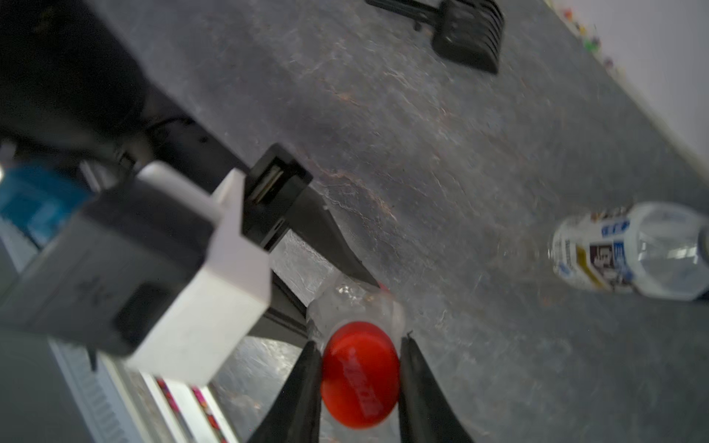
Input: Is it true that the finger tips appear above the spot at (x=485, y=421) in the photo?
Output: yes
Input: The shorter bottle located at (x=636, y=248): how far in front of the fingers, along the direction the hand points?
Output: 81 mm
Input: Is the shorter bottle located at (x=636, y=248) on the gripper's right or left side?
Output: right
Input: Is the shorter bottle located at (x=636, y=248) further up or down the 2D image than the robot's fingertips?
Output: up
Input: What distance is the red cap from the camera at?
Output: 87 mm
